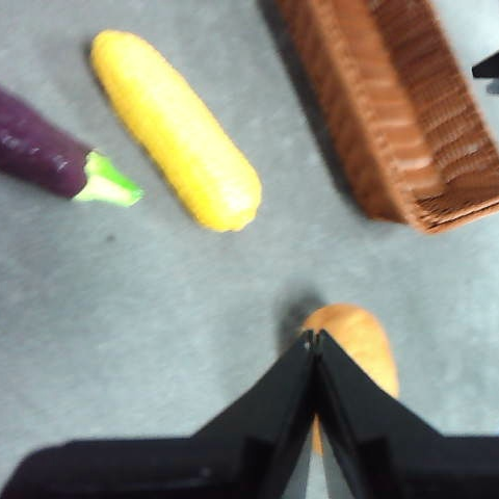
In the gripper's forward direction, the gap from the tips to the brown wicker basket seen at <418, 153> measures 37.9 centimetres.
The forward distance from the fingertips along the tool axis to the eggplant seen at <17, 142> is 10.4 centimetres.
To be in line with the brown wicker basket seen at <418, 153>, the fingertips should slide 10.8 centimetres right.
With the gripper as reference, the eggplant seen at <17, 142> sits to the left.
